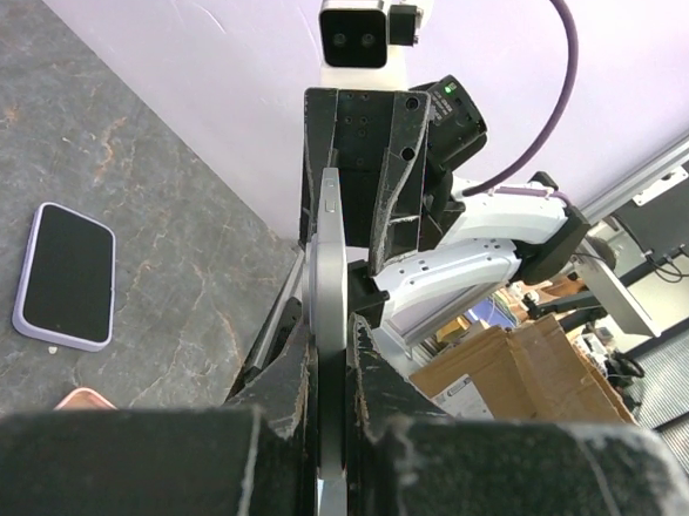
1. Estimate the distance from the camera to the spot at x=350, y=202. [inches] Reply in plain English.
The spot at x=350, y=202 lies at roughly 11.9 inches from the camera.
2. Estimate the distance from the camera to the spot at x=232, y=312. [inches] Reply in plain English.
The spot at x=232, y=312 lies at roughly 22.5 inches from the camera.
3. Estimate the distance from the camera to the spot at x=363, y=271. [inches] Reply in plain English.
The spot at x=363, y=271 lies at roughly 21.6 inches from the camera.
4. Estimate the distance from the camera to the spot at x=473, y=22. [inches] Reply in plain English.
The spot at x=473, y=22 lies at roughly 26.5 inches from the camera.
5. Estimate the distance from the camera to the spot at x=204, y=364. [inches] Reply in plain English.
The spot at x=204, y=364 lies at roughly 18.8 inches from the camera.
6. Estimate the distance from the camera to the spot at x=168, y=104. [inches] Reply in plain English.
The spot at x=168, y=104 lies at roughly 30.1 inches from the camera.
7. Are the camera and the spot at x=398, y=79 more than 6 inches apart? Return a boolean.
true
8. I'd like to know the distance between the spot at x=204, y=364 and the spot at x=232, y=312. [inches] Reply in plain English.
distance from the spot at x=204, y=364 to the spot at x=232, y=312 is roughly 4.1 inches
